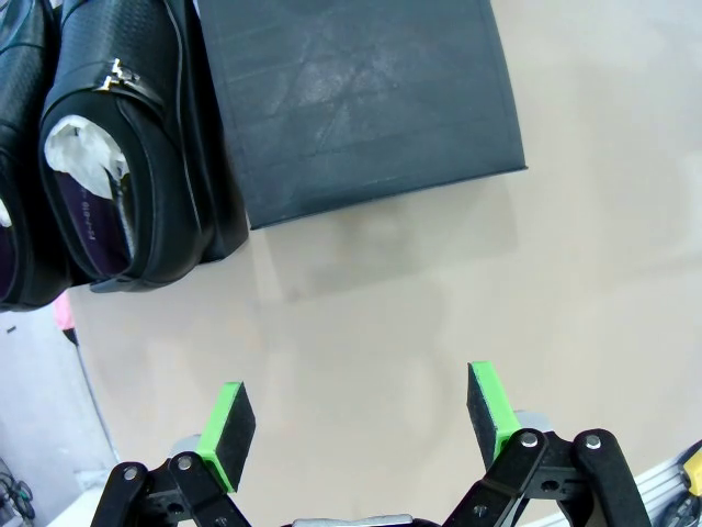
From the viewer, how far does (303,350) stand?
0.353 m

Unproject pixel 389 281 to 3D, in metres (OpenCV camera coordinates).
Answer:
(0.032, 0.010, 0.347)

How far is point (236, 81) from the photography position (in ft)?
0.832

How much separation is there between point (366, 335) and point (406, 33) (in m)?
0.250

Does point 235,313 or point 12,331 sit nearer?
point 235,313

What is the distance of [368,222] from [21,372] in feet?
6.241

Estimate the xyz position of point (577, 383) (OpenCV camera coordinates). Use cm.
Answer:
(22.6, 11.5, 34.7)

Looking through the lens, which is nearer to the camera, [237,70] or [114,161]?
[114,161]

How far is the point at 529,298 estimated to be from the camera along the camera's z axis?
0.344 m

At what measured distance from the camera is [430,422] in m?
0.353

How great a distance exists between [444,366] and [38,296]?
1.130ft

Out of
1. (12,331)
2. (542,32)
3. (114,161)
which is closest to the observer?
(114,161)

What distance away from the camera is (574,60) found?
1.072 ft

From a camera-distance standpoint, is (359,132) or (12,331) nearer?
(359,132)

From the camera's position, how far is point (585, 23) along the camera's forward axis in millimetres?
323

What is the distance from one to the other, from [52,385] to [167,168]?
173.6 centimetres

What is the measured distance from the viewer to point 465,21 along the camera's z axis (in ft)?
0.796

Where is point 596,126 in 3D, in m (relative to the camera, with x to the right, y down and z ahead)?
(0.245, -0.144, 0.331)

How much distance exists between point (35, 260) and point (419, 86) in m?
0.300

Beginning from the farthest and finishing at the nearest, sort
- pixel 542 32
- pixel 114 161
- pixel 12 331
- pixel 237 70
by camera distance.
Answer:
pixel 12 331, pixel 542 32, pixel 237 70, pixel 114 161

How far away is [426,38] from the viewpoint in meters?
0.248

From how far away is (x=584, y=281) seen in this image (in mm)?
341

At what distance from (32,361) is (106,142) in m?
1.789
